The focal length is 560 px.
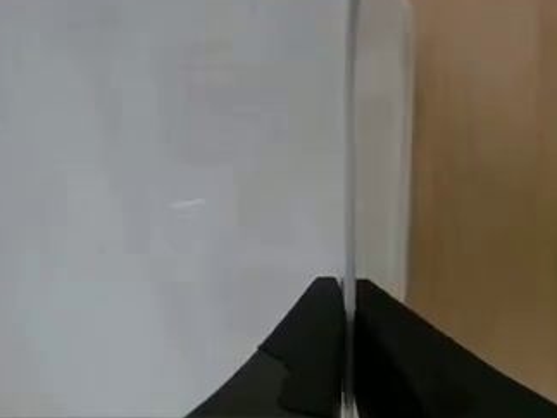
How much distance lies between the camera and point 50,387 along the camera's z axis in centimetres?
34.0

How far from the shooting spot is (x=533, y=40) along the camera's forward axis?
247 mm

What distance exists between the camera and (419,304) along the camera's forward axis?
268 mm

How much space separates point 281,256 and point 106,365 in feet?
0.41

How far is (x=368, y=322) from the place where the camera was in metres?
0.09

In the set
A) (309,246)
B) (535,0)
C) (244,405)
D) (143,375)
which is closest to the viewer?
(244,405)

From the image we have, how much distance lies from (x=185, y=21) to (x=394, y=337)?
0.861ft

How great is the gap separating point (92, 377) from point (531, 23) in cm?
30.0

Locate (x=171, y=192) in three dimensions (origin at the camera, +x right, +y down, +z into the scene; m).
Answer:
(-0.060, -0.009, 0.314)

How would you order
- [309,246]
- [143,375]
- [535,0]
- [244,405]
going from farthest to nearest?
[143,375] → [309,246] → [535,0] → [244,405]

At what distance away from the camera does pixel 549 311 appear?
0.25 meters

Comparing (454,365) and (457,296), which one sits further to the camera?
(457,296)

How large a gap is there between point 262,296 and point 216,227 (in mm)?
45

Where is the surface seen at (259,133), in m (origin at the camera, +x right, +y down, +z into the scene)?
(-0.010, -0.040, 0.297)

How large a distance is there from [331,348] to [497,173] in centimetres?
20.4

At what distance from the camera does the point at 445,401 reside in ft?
0.20

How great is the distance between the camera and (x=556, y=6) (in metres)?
0.24

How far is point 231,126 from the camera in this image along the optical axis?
0.991 feet

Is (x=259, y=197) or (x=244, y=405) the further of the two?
(x=259, y=197)

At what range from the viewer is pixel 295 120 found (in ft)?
0.95

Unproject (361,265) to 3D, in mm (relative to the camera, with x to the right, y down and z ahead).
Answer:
(41, 28, 279)

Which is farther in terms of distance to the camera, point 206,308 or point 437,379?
point 206,308

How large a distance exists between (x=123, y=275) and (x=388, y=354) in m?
0.27
